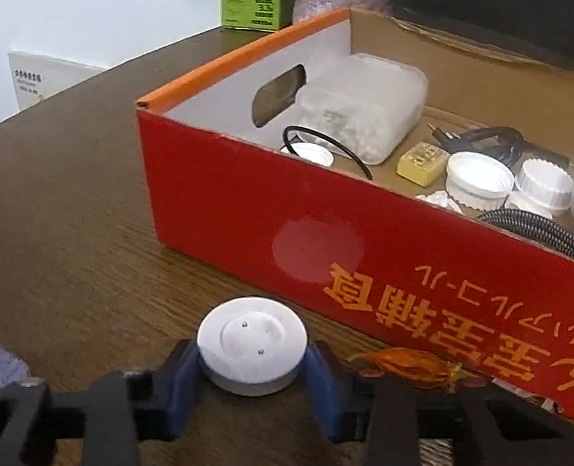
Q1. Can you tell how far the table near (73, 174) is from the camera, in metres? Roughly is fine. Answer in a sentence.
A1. Looking through the camera, the table near (73, 174) is about 0.27 m away.

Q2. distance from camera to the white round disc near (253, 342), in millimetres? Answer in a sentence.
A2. The camera is separated from the white round disc near (253, 342) by 149 mm.

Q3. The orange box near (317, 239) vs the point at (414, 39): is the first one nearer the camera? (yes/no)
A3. yes

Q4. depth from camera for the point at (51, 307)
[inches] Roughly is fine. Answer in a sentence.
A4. The camera sees the point at (51, 307) at a depth of 7 in.

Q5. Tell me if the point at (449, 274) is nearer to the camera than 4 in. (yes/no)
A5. no

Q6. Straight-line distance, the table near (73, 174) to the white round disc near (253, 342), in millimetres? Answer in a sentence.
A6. As the crow flies, the table near (73, 174) to the white round disc near (253, 342) is 182 mm.

